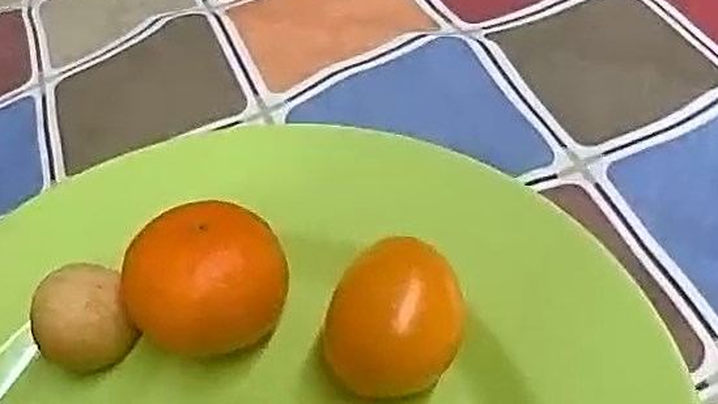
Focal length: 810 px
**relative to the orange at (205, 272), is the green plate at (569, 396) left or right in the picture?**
right

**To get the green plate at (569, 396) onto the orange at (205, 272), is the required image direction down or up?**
up

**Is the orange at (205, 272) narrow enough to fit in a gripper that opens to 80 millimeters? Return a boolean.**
true

